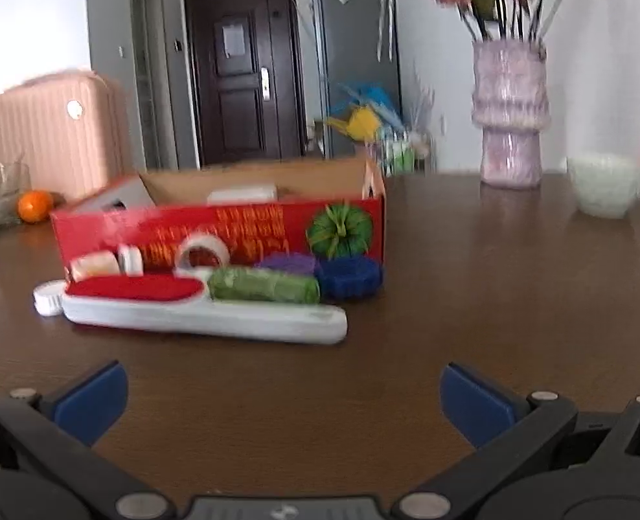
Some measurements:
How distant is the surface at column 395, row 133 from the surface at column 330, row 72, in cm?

Looks like 105.6 centimeters.

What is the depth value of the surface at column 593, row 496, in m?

Maybe 0.054 meters.

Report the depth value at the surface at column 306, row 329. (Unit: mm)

Estimated at 315 millimeters.

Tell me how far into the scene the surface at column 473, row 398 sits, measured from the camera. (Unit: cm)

11.3 centimeters.

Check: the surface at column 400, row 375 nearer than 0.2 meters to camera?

no

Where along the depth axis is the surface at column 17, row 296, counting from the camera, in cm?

Around 41.5 centimeters.

